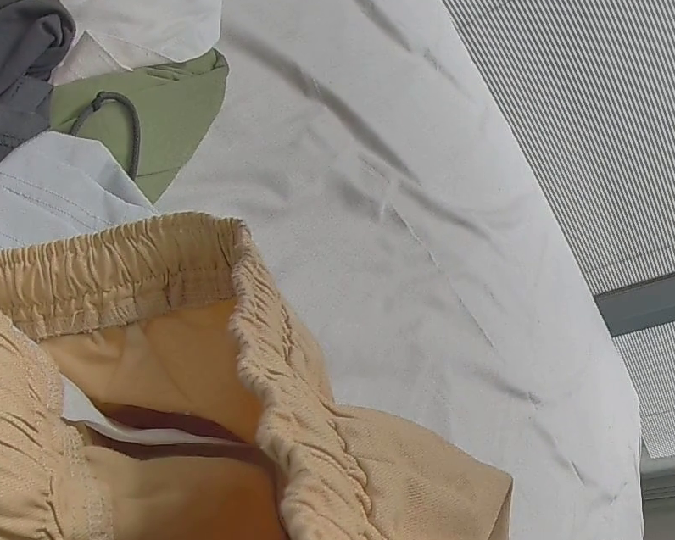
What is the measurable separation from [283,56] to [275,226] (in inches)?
7.63

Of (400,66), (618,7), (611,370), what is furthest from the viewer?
(611,370)

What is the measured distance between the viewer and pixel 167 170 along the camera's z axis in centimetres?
30.8

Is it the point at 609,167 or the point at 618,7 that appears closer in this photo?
the point at 618,7

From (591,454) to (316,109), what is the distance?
798 millimetres

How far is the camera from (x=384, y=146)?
1.731 ft

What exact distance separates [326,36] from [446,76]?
366mm

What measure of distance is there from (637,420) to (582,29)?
4.131ft

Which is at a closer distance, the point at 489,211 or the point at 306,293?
the point at 306,293

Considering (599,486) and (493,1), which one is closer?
(599,486)

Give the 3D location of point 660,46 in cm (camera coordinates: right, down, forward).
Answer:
(75.0, -63.8, 91.0)

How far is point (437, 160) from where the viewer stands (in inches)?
24.82

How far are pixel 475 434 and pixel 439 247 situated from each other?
0.231 m

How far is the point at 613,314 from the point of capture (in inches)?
49.86

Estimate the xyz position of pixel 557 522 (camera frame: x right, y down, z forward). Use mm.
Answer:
(322, 379, 529)

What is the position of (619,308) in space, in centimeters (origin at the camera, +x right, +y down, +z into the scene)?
(92.9, 8.7, 127.1)

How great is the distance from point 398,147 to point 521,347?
0.344m

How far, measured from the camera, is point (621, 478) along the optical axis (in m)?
0.859

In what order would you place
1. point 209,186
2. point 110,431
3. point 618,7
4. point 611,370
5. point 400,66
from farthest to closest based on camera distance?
point 611,370 > point 618,7 > point 400,66 > point 209,186 > point 110,431

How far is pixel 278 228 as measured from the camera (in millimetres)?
370

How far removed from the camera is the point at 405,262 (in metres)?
0.480

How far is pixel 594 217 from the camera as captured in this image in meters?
1.232

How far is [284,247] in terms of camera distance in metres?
0.367
